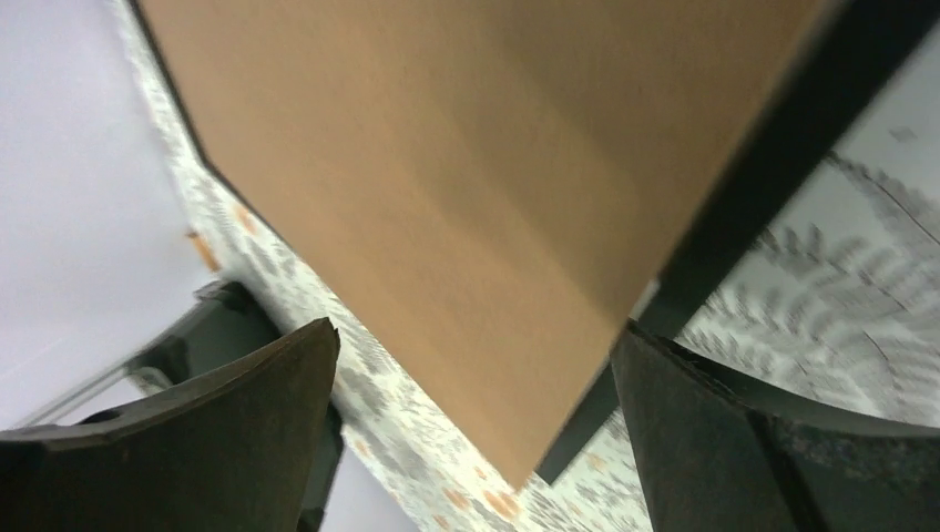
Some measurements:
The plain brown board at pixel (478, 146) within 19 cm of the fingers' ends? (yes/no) Yes
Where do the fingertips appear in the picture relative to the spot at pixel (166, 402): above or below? Above
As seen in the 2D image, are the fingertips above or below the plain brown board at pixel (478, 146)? Below
